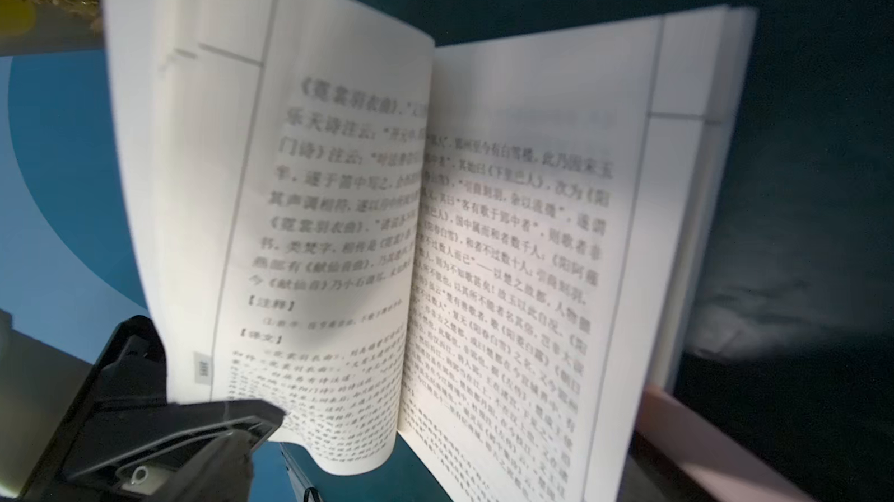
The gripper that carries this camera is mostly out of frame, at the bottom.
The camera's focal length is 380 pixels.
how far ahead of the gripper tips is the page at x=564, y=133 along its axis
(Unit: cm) 3.2 cm
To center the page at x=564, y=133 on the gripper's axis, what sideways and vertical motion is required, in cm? 3.1 cm to the right, 7.1 cm up
